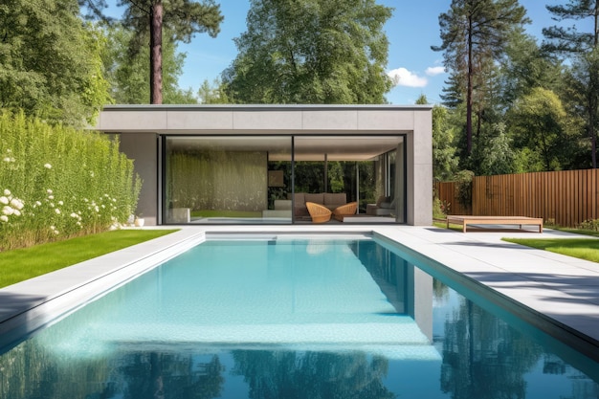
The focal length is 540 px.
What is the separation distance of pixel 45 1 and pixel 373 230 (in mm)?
8890

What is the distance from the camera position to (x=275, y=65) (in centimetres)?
2698

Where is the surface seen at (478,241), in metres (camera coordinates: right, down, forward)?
(3.21, 0.75, 9.73)

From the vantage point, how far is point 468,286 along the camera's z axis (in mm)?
5641

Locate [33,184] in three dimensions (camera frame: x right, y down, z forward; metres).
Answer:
(-4.22, -0.24, 8.64)

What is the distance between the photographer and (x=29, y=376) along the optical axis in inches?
128

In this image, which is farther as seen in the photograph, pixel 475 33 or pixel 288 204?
pixel 475 33

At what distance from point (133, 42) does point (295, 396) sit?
2224 cm

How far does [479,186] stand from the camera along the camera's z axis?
19578mm

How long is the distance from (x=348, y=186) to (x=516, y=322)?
1245 centimetres

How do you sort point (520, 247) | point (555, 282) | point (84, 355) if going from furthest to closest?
point (520, 247) → point (555, 282) → point (84, 355)

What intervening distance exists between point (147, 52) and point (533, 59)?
2367 centimetres

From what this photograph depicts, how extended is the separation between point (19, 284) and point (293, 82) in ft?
73.9

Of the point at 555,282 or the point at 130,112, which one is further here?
the point at 130,112

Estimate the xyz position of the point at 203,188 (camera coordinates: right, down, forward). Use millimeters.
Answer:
(-2744, -328, 15508)

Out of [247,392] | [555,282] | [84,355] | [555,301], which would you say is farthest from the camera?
[555,282]

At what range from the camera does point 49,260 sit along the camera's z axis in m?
7.01

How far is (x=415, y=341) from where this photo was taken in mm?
4031

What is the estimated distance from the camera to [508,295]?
4.66 metres

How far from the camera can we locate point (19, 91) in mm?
11953

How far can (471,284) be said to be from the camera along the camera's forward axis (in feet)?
18.3

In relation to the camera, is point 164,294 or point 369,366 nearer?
point 369,366

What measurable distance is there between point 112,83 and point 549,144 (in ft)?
85.6
